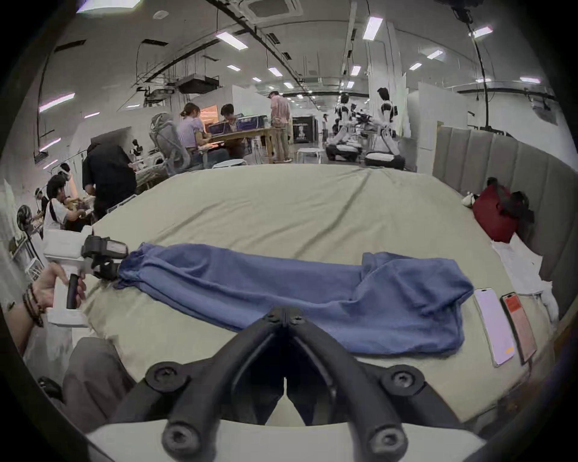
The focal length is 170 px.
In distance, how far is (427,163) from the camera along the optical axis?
2.169m

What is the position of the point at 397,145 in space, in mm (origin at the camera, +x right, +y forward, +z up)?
(1844, 2313, 1460)

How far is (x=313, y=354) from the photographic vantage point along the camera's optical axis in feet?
0.206

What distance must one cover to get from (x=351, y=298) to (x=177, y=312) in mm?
256

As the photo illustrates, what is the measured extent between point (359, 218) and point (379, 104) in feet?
9.599

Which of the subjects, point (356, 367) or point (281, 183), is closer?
point (356, 367)

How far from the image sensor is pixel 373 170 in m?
0.843

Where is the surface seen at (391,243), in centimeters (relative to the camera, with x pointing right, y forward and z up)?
(21.6, 31.9, -2.6)

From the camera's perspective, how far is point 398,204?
472 millimetres

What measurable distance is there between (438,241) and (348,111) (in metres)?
3.636

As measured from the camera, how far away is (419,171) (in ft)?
7.604

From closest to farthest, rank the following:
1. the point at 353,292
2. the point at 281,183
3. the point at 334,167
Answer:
the point at 353,292, the point at 281,183, the point at 334,167

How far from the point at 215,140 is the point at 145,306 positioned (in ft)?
7.369

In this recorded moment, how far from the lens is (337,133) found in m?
3.268

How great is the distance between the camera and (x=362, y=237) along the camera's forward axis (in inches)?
13.48

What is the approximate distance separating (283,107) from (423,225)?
3480 millimetres

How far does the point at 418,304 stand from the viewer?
0.541ft

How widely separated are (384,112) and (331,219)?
9.152 ft

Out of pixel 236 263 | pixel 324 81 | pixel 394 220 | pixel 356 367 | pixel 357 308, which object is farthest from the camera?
pixel 324 81

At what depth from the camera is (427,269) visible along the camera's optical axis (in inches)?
7.26

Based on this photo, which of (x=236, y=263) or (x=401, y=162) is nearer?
(x=236, y=263)

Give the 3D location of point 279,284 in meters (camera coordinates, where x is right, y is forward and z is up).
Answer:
(-0.015, 0.244, -0.079)

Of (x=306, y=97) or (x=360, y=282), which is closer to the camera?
(x=360, y=282)
